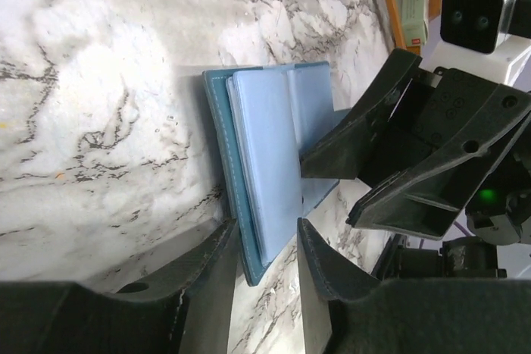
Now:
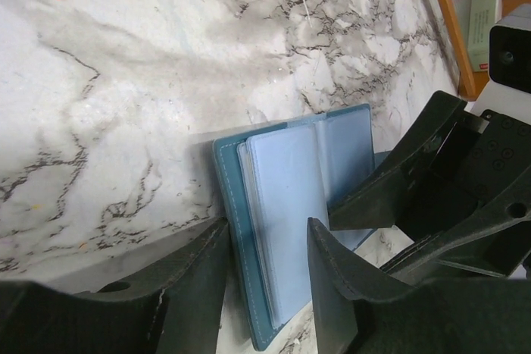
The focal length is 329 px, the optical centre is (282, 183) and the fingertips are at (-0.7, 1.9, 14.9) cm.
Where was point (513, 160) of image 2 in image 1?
[463, 108]
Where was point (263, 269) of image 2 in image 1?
[252, 206]
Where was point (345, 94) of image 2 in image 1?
[303, 50]
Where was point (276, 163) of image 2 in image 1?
[258, 102]
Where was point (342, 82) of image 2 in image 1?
[301, 38]
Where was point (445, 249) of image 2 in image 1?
[413, 182]
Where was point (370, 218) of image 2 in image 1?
[337, 168]
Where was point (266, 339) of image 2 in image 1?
[257, 275]
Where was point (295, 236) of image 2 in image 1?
[276, 177]
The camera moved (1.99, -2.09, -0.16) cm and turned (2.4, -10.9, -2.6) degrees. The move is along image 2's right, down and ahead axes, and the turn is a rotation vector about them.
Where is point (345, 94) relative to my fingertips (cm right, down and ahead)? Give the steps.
In image 1: (303, 50)
Lens distortion: small
Without the rotation = (303, 50) rotated by (-2.4, 10.9, 2.6) degrees = (372, 64)
Shift in y = 64 - 94 = -30 px
Pixels from centre = 64 - 183 = -119 px
Depth = (focal length * move down - pixels from centre * move ahead) / shift = (329 * (-2.09) - (-119) * (-0.16)) / (-30) = (-687.61 - 19.04) / (-30) = -706.65 / (-30) = 23.6 cm
Right of the camera = (x - centre x) * depth / focal length = (345 - 282) * 23.6 / 329 = 4.5 cm
Down from the camera = (y - centre y) * depth / focal length = (94 - 183) * 23.6 / 329 = -6.4 cm
From the fingertips = (right, down, depth) - fingertips = (4.5, -6.4, 23.6) - (-0.7, 1.9, 14.9) = (5.2, -8.3, 8.7) cm
Would closing now pinch that exact spot? no
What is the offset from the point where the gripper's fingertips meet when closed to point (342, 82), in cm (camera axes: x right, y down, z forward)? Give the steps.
In image 1: (301, 38)
Lens distortion: small
Without the rotation = (301, 38) rotated by (-2.4, 10.9, 2.6) degrees = (371, 52)
Shift in y = 52 - 82 = -30 px
Pixels from centre = 52 - 183 = -131 px
Depth = (focal length * move down - pixels from centre * move ahead) / shift = (329 * (-2.09) - (-131) * (-0.16)) / (-30) = (-687.61 - 20.96) / (-30) = -708.57 / (-30) = 23.6 cm
Right of the camera = (x - centre x) * depth / focal length = (342 - 282) * 23.6 / 329 = 4.3 cm
Down from the camera = (y - centre y) * depth / focal length = (82 - 183) * 23.6 / 329 = -7.2 cm
From the fingertips = (right, down, depth) - fingertips = (4.3, -7.2, 23.6) - (-0.7, 1.9, 14.9) = (5.0, -9.1, 8.7) cm
Would closing now pinch that exact spot? no
